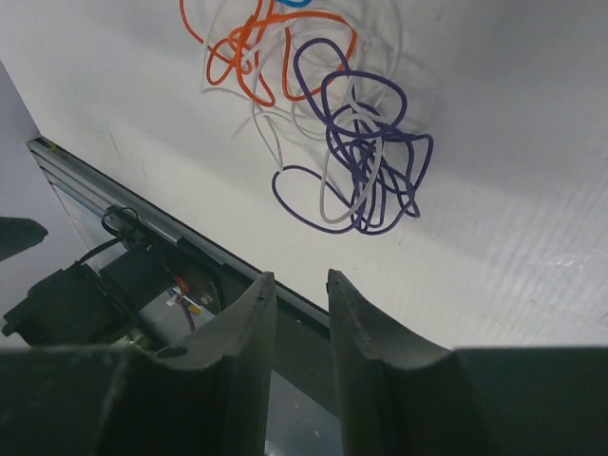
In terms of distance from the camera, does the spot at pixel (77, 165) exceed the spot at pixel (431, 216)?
yes
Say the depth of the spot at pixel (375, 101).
160 mm, roughly.
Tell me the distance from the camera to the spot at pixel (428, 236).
The spot at pixel (428, 236) sits about 184 mm away.
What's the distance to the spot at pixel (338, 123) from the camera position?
It's 178 mm away.
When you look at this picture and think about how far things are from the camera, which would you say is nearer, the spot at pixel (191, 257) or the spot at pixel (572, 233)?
The spot at pixel (572, 233), it seems.
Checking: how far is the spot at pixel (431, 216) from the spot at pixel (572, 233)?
My estimate is 56 mm.
